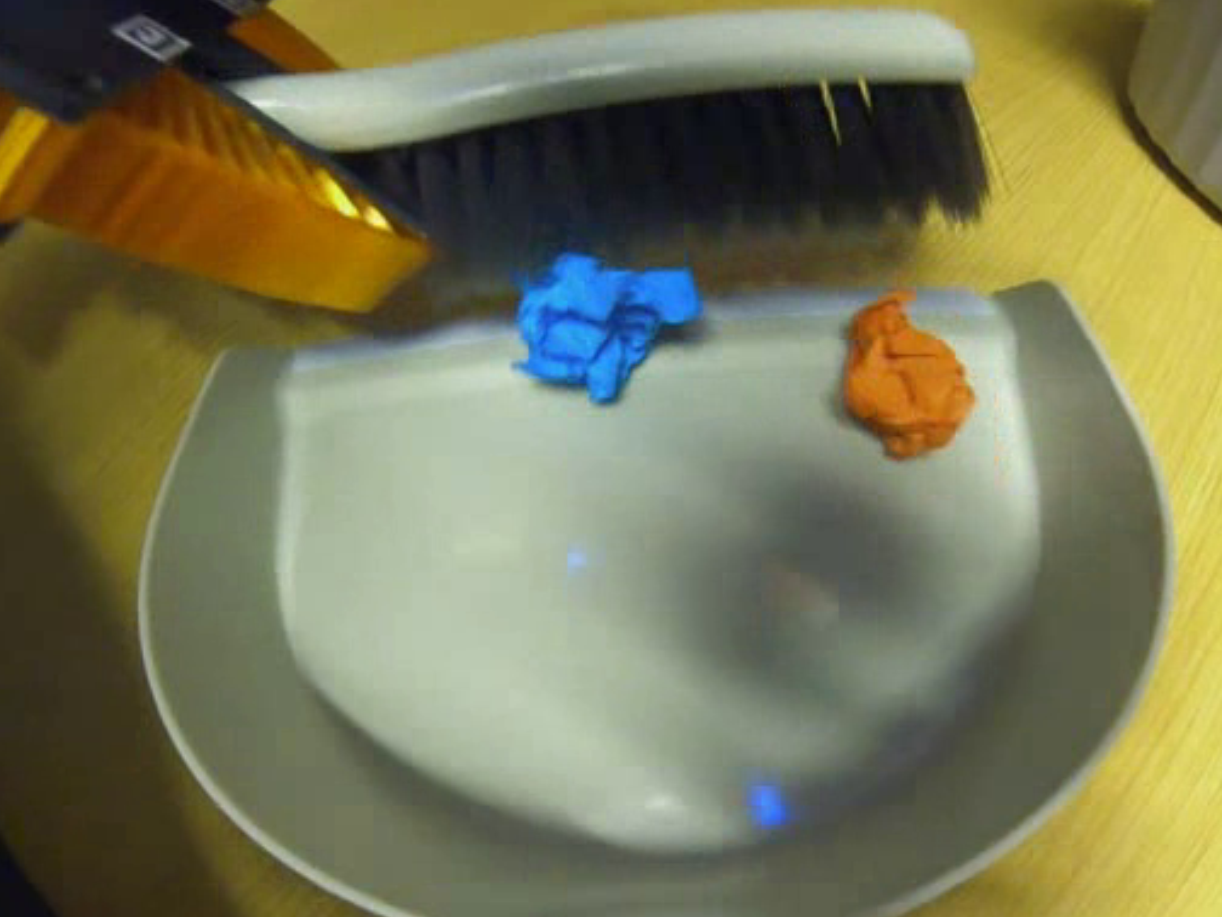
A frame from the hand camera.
If a zoomed-in crop is centered on the orange scrap at pixel [908, 374] and I want it on the dustpan at pixel [646, 651] instead, which way do I slide the crop, right or left? left
Nudge the dustpan at pixel [646, 651] a little rightward in the picture: are the orange scrap at pixel [908, 374] and the dustpan at pixel [646, 651] then closer together or further apart? closer together
If y grows downward from the top of the photo, does the blue paper scrap at pixel [597, 323] have a smaller y than the dustpan at pixel [646, 651]? yes
Viewing this photo on a small screen that starts at the top and scrolls down, which of the dustpan at pixel [646, 651] or the orange scrap at pixel [908, 374] comes into view first? the orange scrap
